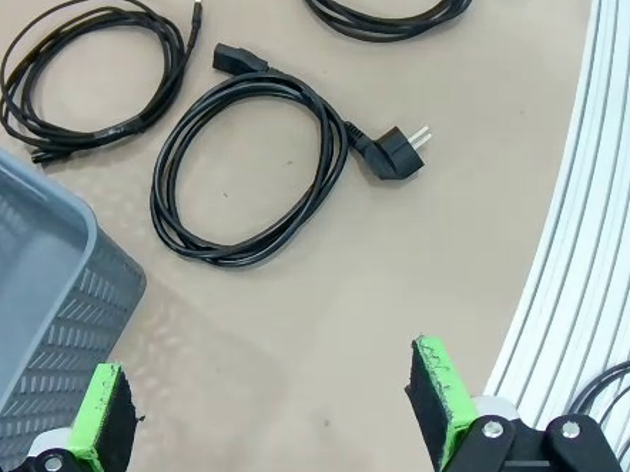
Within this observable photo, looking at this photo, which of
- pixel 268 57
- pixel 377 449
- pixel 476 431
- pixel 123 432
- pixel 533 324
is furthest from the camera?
pixel 533 324

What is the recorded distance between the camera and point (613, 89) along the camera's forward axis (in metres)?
0.588

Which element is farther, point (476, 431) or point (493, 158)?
point (493, 158)

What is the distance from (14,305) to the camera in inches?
14.35

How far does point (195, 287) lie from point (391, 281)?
0.144 m

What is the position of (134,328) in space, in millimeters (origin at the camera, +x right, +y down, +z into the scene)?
(-134, 71, 366)

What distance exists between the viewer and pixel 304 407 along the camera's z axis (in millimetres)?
356

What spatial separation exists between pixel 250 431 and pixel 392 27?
34.4 cm

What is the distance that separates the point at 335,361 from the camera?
36.4 cm

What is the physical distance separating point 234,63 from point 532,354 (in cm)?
41.6

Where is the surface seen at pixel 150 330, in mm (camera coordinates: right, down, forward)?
(-121, 71, 366)

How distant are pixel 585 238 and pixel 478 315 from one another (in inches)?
10.17

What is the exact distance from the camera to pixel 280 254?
381 mm

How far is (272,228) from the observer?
37.1cm

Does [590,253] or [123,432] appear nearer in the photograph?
[123,432]

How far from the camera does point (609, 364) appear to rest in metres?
0.507

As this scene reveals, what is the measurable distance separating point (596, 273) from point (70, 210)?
534mm

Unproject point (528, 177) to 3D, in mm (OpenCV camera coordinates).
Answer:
(176, -46, 400)

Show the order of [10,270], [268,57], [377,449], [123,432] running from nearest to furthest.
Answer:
[123,432]
[377,449]
[10,270]
[268,57]

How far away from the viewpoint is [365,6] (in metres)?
0.436

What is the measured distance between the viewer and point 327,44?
425mm

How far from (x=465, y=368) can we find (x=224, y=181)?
0.761 ft

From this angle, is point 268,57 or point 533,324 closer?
point 268,57
